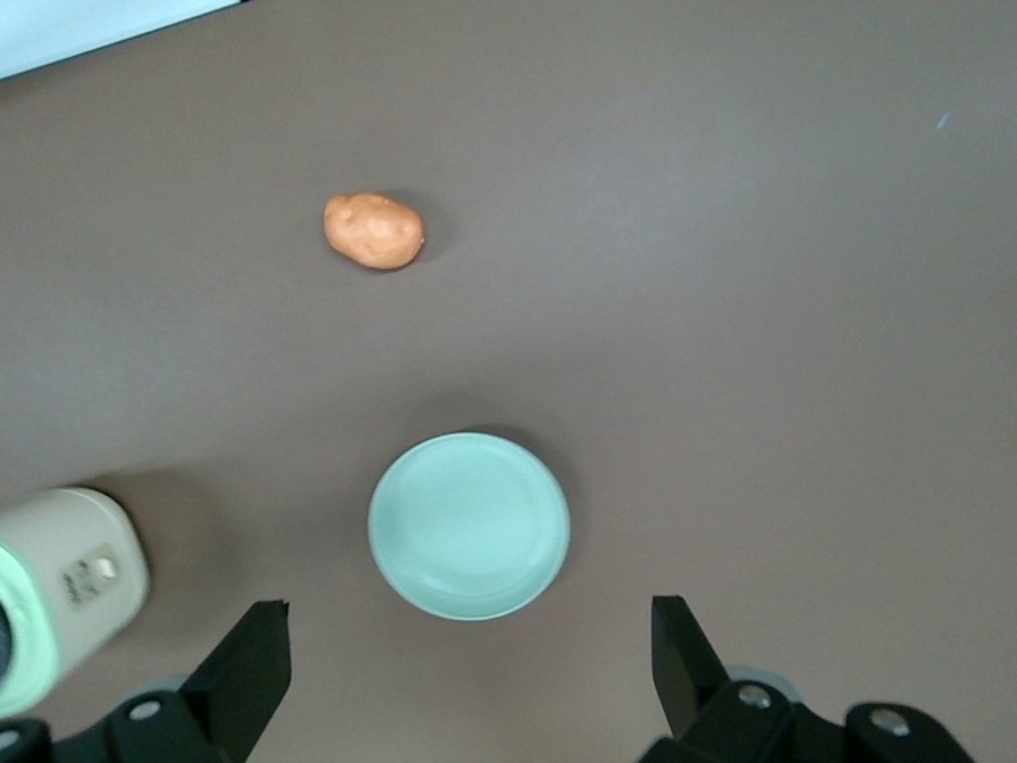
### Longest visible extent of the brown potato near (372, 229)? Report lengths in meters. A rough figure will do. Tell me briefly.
Somewhere around 0.09 m.

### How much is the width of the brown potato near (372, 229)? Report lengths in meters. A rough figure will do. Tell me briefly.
Maybe 0.06 m.

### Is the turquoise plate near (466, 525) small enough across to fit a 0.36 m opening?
Yep

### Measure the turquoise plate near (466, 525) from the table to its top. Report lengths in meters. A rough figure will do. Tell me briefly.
I'd say 0.02 m.

